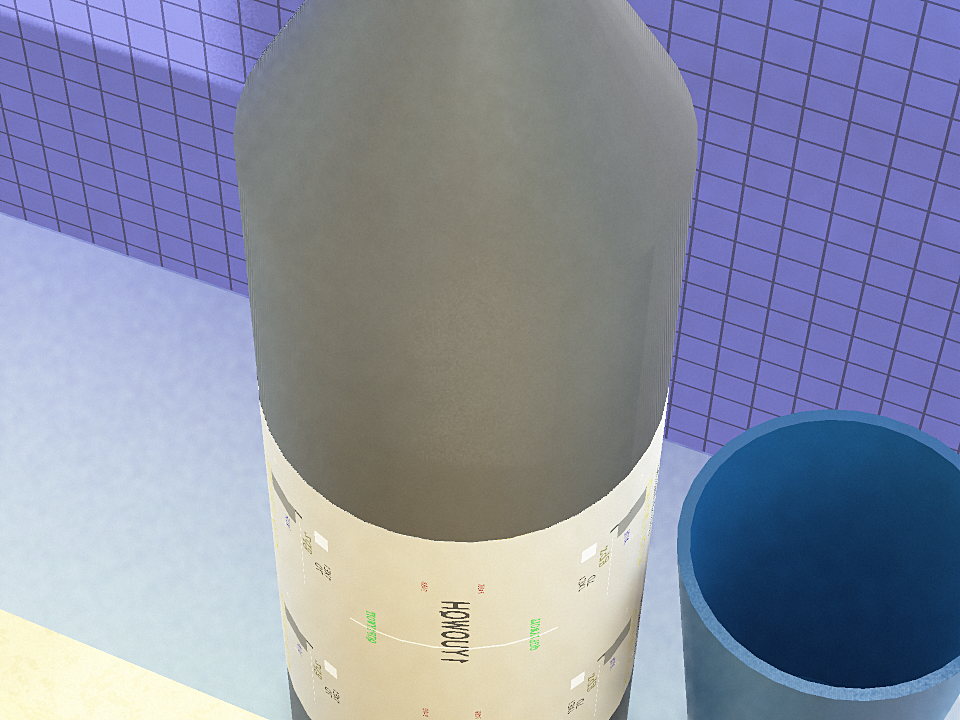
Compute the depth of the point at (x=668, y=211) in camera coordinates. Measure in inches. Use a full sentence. The z-distance from the camera to the point at (x=668, y=211) is 18.8 in.
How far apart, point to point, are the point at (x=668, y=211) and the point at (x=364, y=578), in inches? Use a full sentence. Between the point at (x=668, y=211) and the point at (x=364, y=578), the distance is 4.7 in.
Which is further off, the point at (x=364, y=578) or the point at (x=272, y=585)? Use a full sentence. In terms of distance to the camera, between the point at (x=364, y=578) and the point at (x=272, y=585) the larger belongs to the point at (x=272, y=585).
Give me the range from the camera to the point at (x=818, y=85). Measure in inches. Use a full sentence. From where the picture was taken, the point at (x=818, y=85) is about 31.2 in away.
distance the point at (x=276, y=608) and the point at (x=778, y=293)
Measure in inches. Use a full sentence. The segment joining the point at (x=276, y=608) and the point at (x=778, y=293) has a length of 10.0 in.
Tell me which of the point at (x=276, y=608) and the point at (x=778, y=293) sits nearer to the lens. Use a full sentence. In this photo, of the point at (x=276, y=608) and the point at (x=778, y=293), the one closer to the camera is the point at (x=276, y=608).
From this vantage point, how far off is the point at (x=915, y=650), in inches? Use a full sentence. The camera sees the point at (x=915, y=650) at a depth of 25.5 in.
